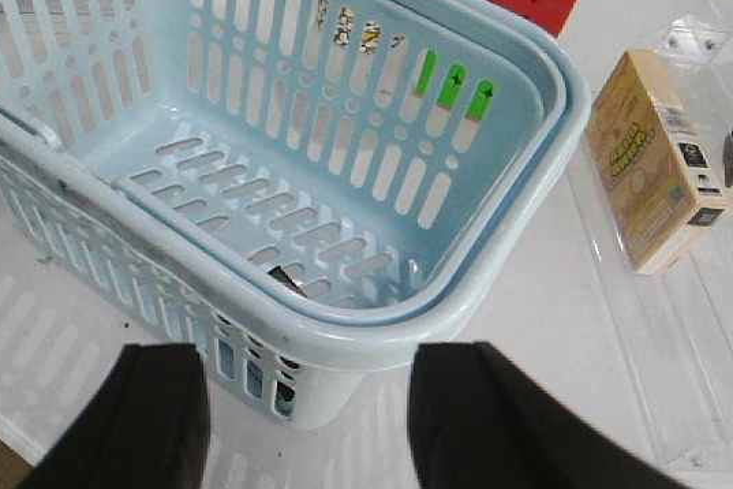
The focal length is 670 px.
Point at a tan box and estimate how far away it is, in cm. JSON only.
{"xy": [665, 191], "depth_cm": 46.2}
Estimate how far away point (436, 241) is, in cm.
45.8
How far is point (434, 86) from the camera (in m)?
0.393
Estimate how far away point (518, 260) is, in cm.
49.7
